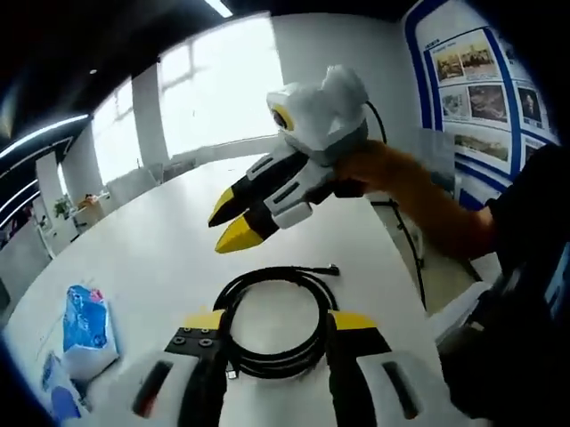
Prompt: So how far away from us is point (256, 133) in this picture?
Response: 195.0 cm, roughly.

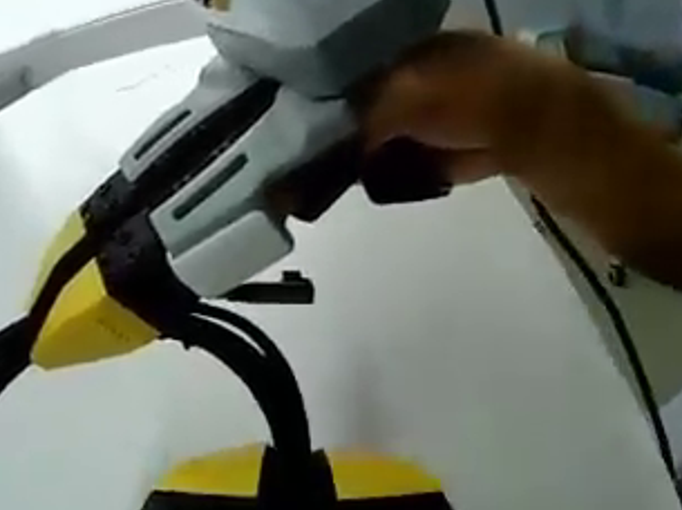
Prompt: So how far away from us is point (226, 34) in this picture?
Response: 13.2 cm, roughly.

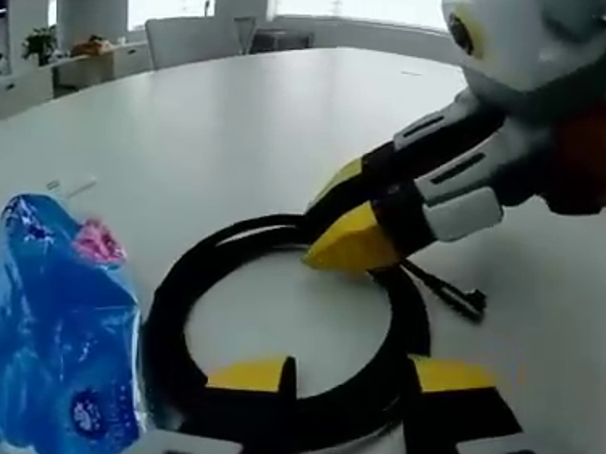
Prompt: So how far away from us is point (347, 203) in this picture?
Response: 19.5 cm, roughly.

